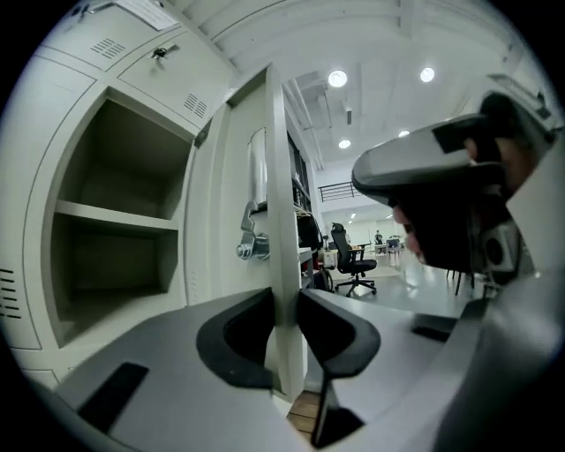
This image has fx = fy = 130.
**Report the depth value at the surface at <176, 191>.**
13.4 in

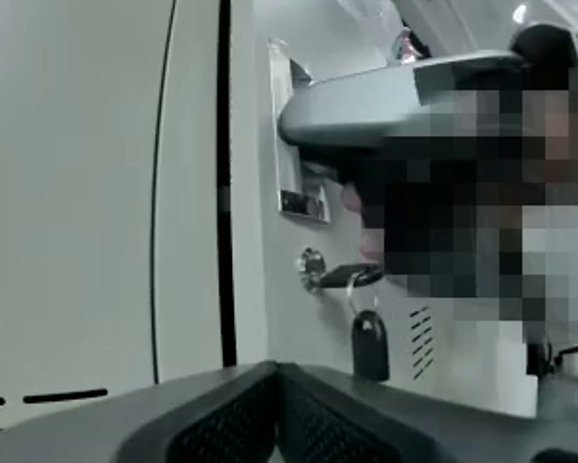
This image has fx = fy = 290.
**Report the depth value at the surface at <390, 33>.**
15.7 in

